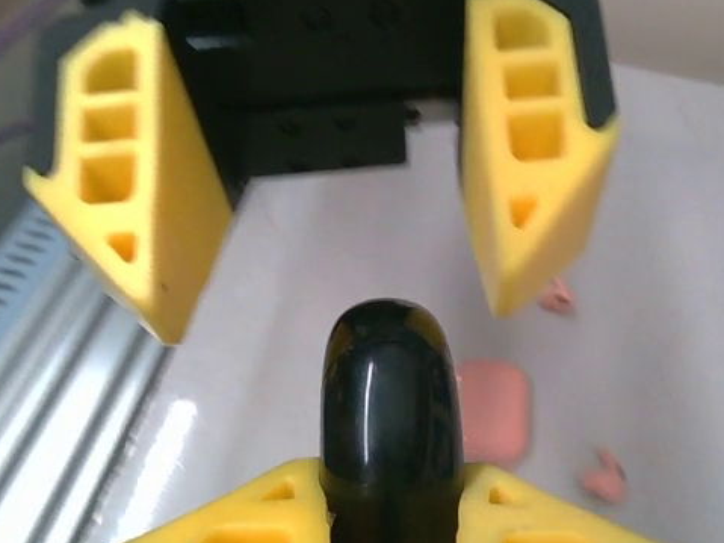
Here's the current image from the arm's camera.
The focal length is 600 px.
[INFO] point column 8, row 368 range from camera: 13.4 inches
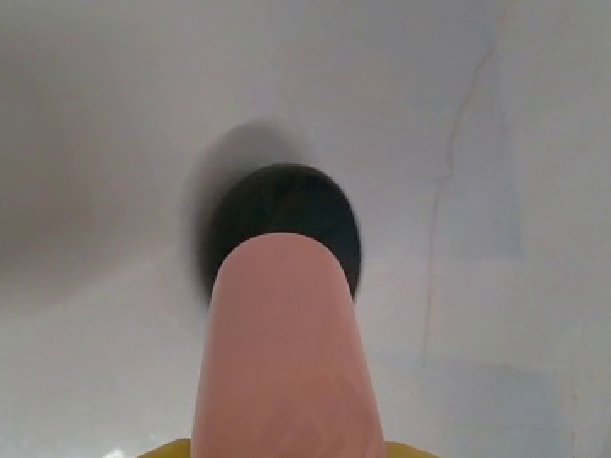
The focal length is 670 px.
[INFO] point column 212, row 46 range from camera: 6.6 inches
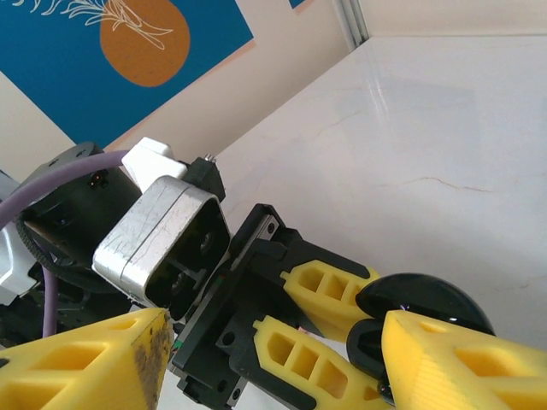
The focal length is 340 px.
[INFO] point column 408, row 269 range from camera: 12.6 inches
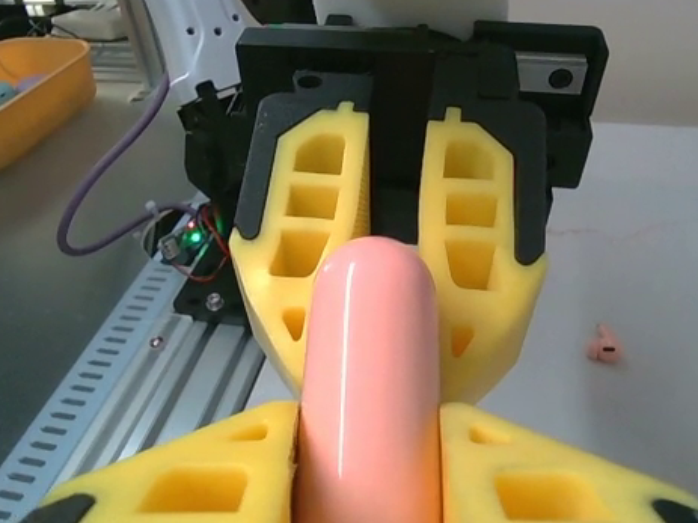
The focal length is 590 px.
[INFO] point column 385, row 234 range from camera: 7.1 inches
